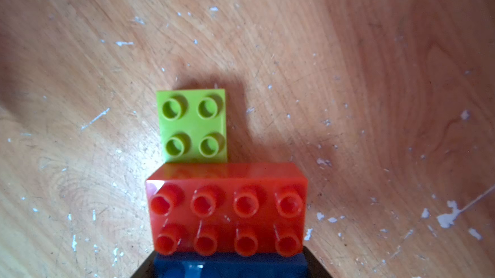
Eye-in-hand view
Query: Suppose a haze effect is added that grows stronger toward the bottom of the picture; which of the lime brick @ (190, 110) or the red lego brick @ (220, 207) looks hazier?
Options: the red lego brick | the lime brick
Result: the red lego brick
Query: If a horizontal line swept up the image from its bottom edge, which would it touch first, the lime brick @ (190, 110) or the red lego brick @ (220, 207)?
Options: the lime brick | the red lego brick
Result: the red lego brick
